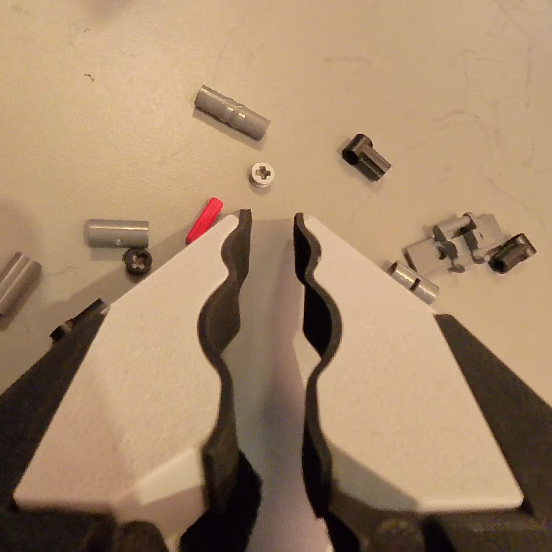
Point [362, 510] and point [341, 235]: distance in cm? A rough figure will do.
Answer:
~10 cm.
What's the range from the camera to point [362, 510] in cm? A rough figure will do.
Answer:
~7 cm.
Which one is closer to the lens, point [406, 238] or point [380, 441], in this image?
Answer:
Point [380, 441].
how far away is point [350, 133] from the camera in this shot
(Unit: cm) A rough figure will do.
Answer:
~17 cm.
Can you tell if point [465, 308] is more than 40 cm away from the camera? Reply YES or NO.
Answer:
NO.
